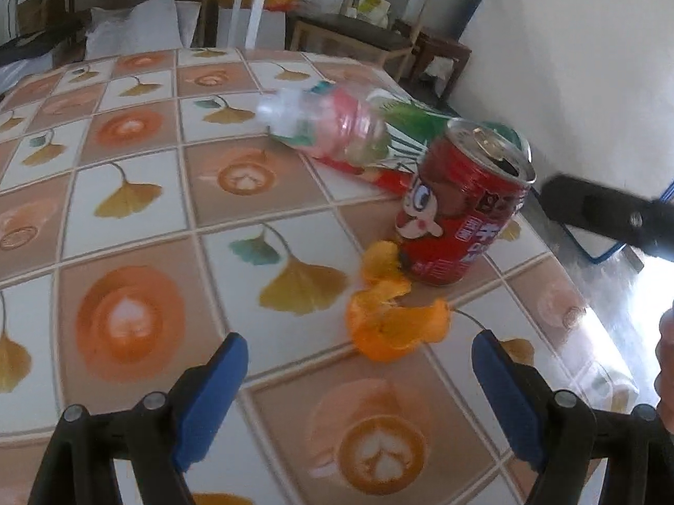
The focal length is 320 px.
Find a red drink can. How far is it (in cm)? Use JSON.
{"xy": [464, 212], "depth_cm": 15.7}
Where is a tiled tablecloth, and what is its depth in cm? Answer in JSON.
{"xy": [126, 212], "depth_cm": 16.6}
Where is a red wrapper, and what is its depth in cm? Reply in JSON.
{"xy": [391, 179], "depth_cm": 26.0}
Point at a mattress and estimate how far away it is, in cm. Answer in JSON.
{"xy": [594, 51], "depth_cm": 95.7}
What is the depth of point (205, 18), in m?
1.069
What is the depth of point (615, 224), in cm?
8.9
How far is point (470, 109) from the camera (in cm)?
161.7
